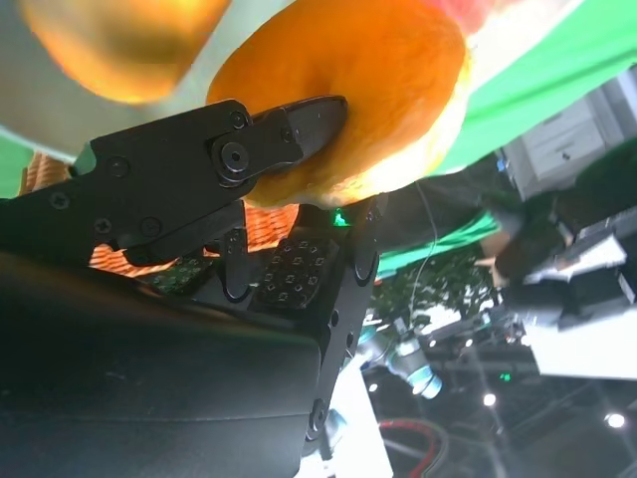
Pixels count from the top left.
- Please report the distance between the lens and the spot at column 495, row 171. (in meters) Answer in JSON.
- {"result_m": 1.15}
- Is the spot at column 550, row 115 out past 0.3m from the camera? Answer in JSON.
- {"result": true}
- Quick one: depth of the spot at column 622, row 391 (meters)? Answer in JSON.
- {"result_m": 4.01}
